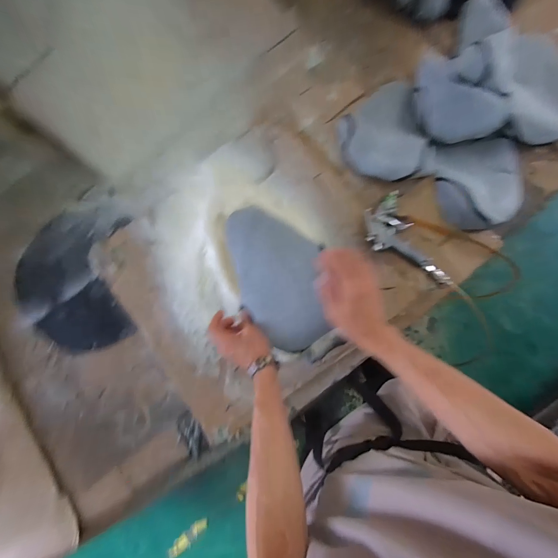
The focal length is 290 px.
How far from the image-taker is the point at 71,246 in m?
0.73

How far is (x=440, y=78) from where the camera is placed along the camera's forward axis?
63.8 cm

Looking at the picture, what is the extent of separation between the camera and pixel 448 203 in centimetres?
64.4

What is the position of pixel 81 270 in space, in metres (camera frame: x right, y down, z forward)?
(-0.497, -0.021, 0.740)

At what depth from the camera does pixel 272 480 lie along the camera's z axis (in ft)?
1.29

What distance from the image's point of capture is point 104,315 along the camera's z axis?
2.285 ft

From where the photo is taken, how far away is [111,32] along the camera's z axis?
0.62 metres

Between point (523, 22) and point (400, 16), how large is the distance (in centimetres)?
33.0

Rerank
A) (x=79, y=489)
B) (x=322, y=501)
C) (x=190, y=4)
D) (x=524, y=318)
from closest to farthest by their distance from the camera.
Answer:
(x=322, y=501) → (x=190, y=4) → (x=79, y=489) → (x=524, y=318)

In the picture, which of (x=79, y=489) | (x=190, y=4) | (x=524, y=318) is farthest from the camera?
(x=524, y=318)

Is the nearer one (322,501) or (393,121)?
(322,501)

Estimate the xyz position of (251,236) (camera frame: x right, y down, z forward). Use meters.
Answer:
(-0.053, -0.081, 0.568)

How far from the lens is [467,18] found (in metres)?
0.73

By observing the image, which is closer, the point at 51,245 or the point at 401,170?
the point at 401,170

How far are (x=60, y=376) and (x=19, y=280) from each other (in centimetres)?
24.9

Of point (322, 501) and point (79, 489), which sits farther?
point (79, 489)

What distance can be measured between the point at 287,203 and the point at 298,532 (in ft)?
1.90

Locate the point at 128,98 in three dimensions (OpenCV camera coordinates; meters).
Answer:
(-0.344, -0.414, 0.674)

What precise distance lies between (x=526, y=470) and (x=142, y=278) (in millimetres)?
736

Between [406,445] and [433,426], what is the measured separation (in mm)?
51

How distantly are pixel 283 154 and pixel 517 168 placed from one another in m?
0.55

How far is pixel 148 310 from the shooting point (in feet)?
2.28

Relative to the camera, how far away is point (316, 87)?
718 mm
